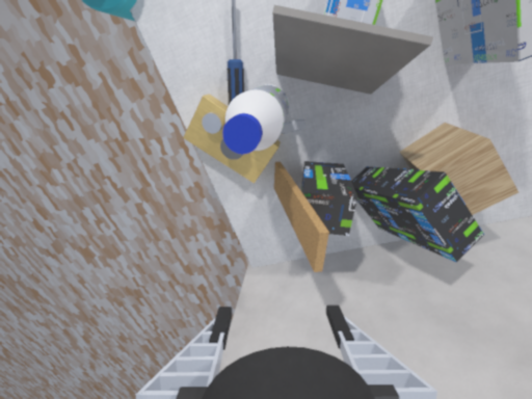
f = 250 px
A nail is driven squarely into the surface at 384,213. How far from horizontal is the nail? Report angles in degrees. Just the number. 26
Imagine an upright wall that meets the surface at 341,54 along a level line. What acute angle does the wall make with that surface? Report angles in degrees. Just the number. 20
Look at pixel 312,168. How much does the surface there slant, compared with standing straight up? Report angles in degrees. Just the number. 0
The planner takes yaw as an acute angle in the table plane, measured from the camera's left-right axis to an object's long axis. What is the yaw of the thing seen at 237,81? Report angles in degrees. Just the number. 89
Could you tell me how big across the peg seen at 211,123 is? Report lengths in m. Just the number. 0.026
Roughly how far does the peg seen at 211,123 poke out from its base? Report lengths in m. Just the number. 0.012
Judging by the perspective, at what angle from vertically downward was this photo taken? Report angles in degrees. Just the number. 28
